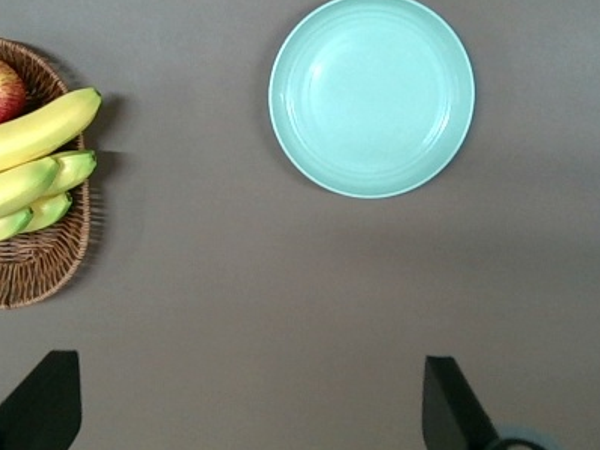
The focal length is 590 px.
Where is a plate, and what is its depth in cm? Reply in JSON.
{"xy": [315, 134], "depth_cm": 59.0}
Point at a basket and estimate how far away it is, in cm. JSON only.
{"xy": [15, 270], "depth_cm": 61.6}
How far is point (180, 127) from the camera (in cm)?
60.1
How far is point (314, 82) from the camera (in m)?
0.58
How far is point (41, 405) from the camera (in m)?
0.13
